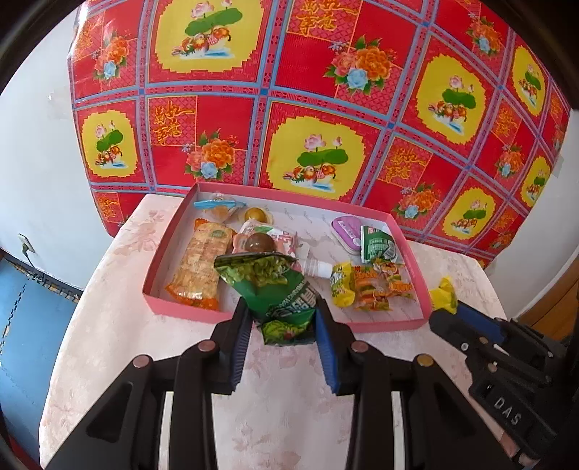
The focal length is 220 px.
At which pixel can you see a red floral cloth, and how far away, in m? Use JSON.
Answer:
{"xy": [308, 90], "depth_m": 0.188}

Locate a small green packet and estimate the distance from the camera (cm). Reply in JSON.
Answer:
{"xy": [378, 248], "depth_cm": 23.6}

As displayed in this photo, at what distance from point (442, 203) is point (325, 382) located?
30.3 cm

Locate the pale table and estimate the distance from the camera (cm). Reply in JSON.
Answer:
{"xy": [108, 325], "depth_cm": 14.5}

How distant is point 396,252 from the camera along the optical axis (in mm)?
245

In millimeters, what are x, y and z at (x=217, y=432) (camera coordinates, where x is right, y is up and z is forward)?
(-46, -136, 115)

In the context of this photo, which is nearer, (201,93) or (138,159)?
(201,93)

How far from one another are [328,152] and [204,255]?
7.09 inches

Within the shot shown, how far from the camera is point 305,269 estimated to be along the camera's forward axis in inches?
8.29

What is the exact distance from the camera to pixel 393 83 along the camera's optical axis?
0.17 m

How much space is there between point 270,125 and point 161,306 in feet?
0.69

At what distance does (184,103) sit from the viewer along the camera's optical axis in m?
0.19

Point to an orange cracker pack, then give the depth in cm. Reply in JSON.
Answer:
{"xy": [204, 267], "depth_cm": 18.9}

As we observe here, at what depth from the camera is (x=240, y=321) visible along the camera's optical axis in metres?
0.10

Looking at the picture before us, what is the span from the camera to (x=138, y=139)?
219 millimetres

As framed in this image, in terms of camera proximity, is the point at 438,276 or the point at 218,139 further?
the point at 438,276

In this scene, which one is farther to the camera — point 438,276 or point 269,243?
point 438,276

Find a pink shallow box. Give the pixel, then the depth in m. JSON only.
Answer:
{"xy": [188, 314], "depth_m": 0.163}

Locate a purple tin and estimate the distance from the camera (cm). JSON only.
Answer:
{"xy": [345, 231], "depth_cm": 26.9}

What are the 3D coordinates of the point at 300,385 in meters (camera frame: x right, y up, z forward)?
(0.016, -0.112, 0.153)

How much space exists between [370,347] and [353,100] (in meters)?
0.23

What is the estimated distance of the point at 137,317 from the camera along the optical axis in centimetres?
16.1

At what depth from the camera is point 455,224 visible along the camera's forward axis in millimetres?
295
